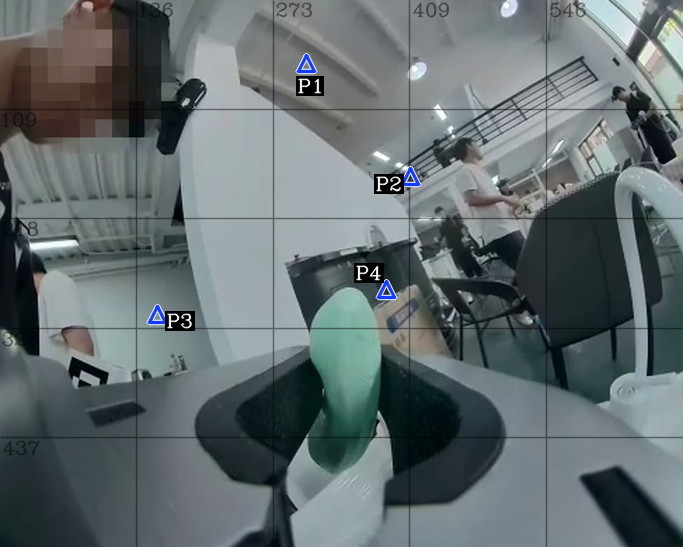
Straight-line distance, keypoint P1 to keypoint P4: 5.11 metres.
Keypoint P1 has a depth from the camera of 3.31 metres.
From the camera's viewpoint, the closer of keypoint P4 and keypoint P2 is keypoint P4.
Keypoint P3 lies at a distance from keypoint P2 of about 6.18 metres.
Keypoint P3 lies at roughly 2.51 metres from the camera.
